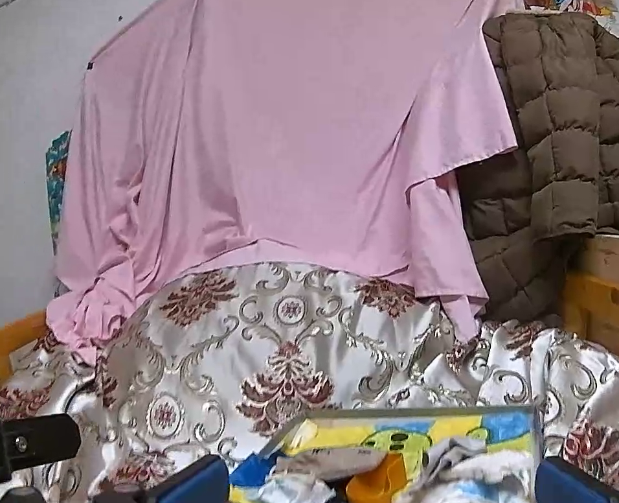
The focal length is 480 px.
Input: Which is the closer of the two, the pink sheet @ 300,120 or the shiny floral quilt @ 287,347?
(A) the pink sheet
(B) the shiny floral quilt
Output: (B)
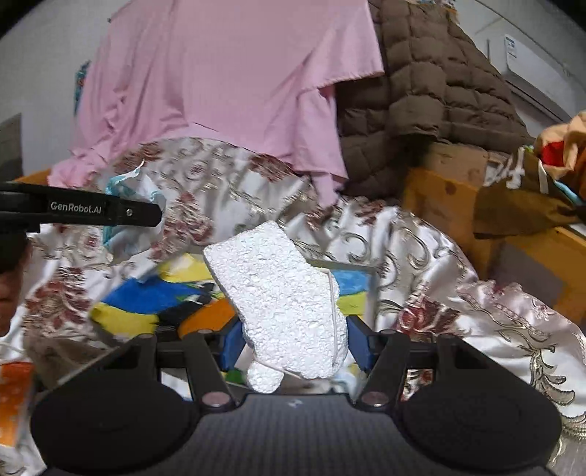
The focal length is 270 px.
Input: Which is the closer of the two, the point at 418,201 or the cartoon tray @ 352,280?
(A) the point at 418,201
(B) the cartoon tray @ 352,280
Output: (B)
